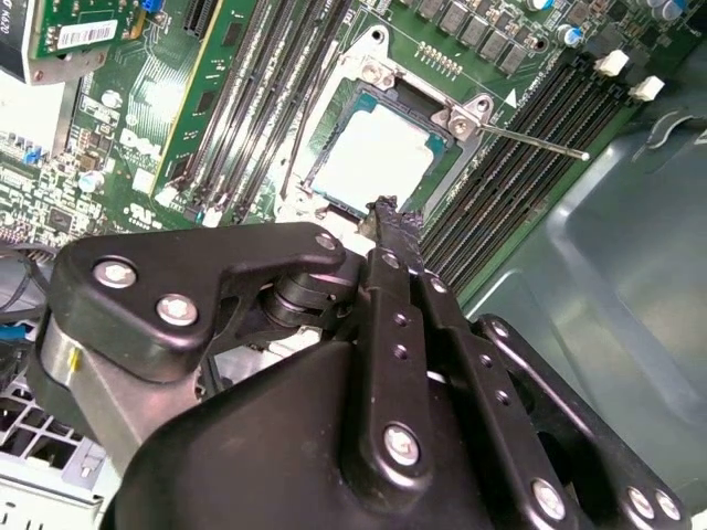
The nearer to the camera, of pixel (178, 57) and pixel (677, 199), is pixel (677, 199).
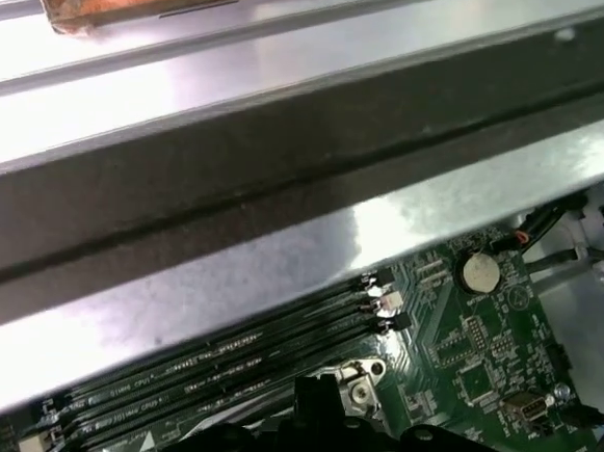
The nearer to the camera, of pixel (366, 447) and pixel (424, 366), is pixel (366, 447).
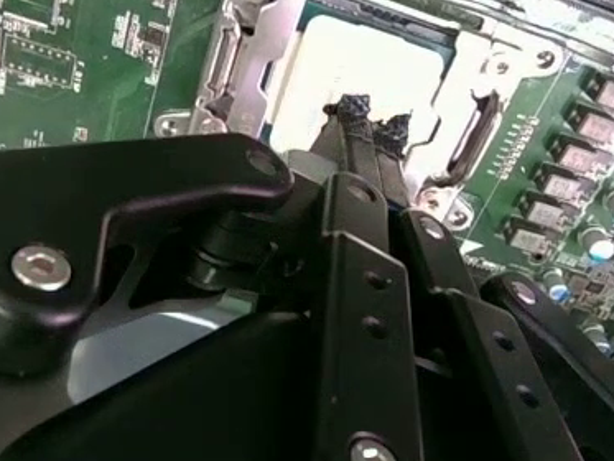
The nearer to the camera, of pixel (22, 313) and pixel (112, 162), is pixel (22, 313).
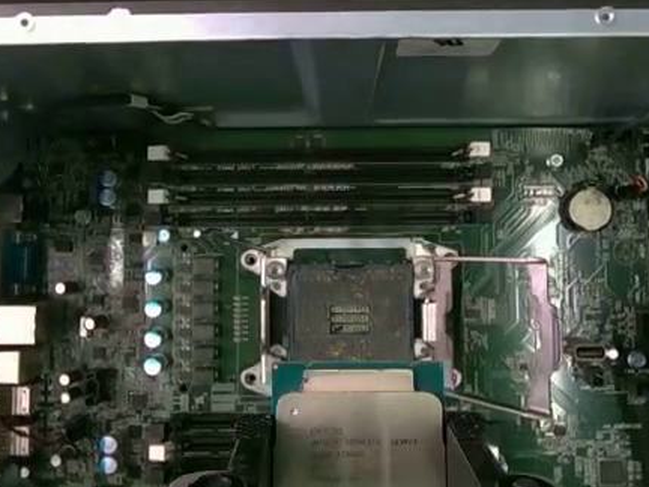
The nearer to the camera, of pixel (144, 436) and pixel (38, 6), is pixel (38, 6).
